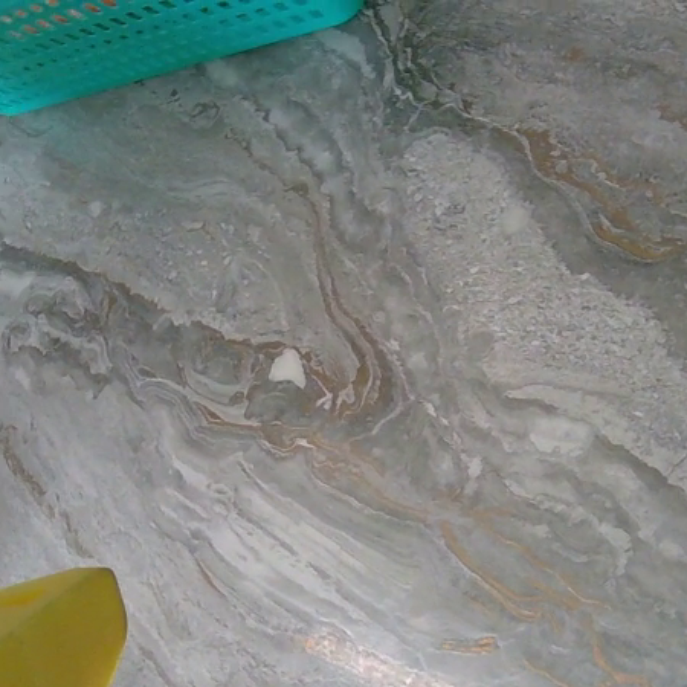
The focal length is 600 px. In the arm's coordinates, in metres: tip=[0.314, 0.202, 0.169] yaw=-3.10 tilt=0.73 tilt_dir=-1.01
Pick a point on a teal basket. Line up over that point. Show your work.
Teal basket: pixel (48, 52)
Going straight down, the gripper lands at: (577, 520)
Error right in the image ~ -0.238 m
Error up in the image ~ 0.235 m
Image right, in the arm's axes = (cos(yaw), sin(yaw)) = (cos(-3.10), sin(-3.10)) = (-0.999, -0.042)
Image up, in the arm's axes = (-sin(yaw), cos(yaw)) = (0.042, -0.999)
Move = error right * image right + error up * image up = -0.238 * (-0.999, -0.042) + 0.235 * (0.042, -0.999) = (0.248, -0.225) m
Target = tip + move = (0.314, 0.202) + (0.248, -0.225) = (0.562, -0.023) m
Length of the move = sqrt(0.248**2 + (-0.225)**2) = 0.335 m
Lined up before the move (within 0.02 m)? 0.335 >= 0.02, so no
